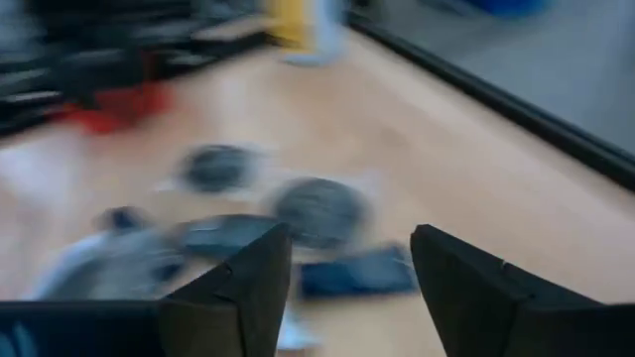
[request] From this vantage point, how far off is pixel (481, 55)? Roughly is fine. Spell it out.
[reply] two thousand one hundred thirty-one millimetres
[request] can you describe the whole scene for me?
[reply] it's a blurry view over a pale wooden-looking surface, with two black gripper fingers at the bottom. a few dark items lie on the surface, including two roundish ones and a flat rectangular one. there's something red and something yellow further back on the left, and a dark edge with a grey area beyond it on the right.
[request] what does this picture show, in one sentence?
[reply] a blurry shot of a black gripper over a light tan surface with several dark objects scattered on it.
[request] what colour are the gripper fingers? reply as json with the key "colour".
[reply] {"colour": "black"}
